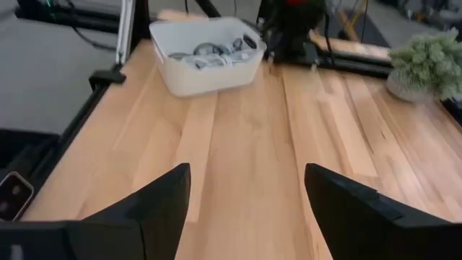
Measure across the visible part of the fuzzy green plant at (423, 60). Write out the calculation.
Physical size ≈ 13.8 cm
Edges: (422, 34), (425, 100)
Size in pixels = √((425 - 422)² + (100 - 34)²) = 66 px
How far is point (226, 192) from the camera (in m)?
0.317
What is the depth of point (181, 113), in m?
0.405
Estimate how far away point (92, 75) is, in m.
0.427
